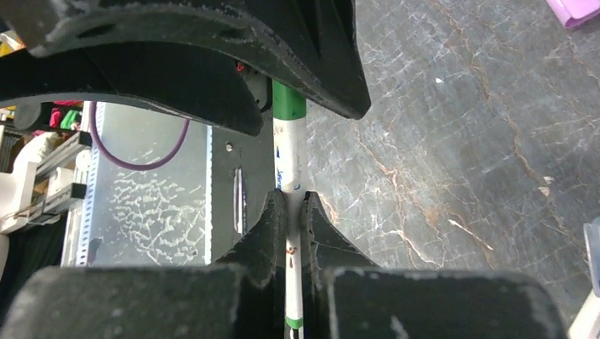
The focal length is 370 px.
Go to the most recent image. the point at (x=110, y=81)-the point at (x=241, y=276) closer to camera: The point at (x=241, y=276)
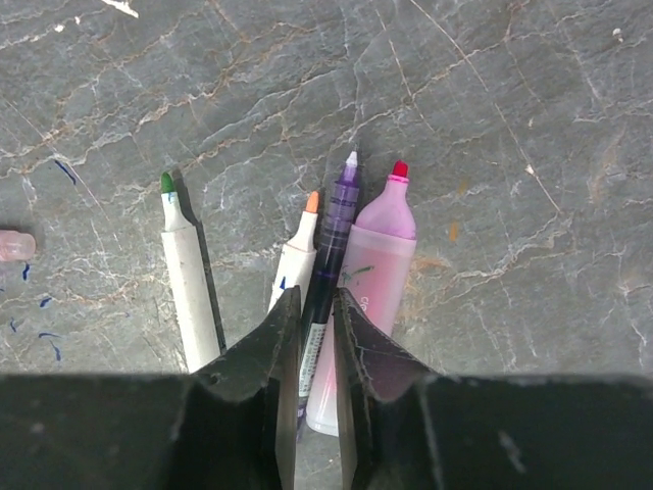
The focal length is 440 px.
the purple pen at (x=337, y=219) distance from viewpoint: 0.156 meters
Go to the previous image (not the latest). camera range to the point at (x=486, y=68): 0.264 meters
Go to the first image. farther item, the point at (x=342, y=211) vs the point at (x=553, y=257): The point at (x=342, y=211)
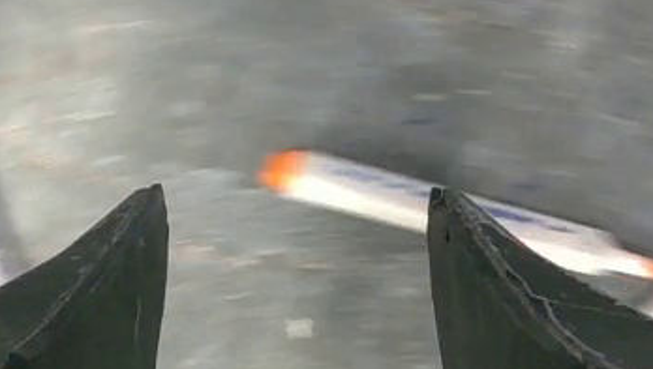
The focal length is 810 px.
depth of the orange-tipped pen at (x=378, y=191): 0.224 meters
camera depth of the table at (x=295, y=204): 0.228 meters
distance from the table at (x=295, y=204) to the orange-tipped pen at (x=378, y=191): 0.023 meters
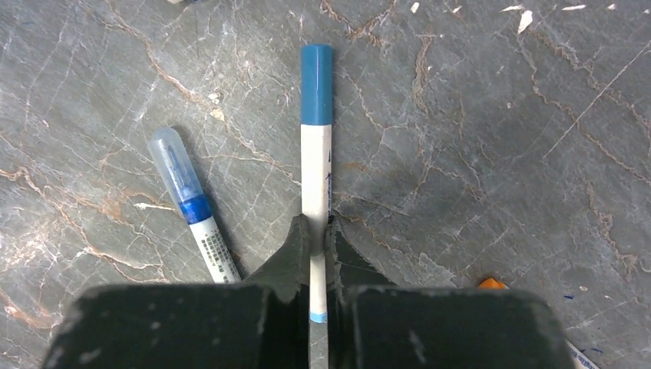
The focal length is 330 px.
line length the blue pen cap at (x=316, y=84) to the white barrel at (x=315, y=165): 0.032 meters
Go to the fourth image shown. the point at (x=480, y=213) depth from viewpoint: 0.147 meters
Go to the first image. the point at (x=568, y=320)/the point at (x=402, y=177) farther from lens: The point at (x=402, y=177)
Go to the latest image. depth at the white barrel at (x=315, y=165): 0.136 meters
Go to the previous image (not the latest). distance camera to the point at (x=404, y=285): 0.231 meters
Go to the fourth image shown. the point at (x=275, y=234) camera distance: 0.158 meters
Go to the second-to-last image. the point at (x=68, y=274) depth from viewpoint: 0.100 meters
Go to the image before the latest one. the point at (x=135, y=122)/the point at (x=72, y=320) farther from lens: The point at (x=135, y=122)
